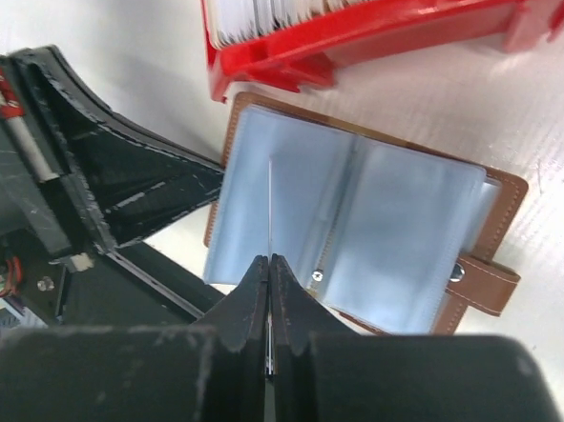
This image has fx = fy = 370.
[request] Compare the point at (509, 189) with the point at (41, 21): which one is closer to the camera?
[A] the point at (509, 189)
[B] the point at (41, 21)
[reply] A
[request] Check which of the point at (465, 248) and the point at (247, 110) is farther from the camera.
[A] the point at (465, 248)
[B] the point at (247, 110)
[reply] B
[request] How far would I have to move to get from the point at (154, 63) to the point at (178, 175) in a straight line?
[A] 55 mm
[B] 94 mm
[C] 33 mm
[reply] B
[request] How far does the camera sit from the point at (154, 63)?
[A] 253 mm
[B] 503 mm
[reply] A
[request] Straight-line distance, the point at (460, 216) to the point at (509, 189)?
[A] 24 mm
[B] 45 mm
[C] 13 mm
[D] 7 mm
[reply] A
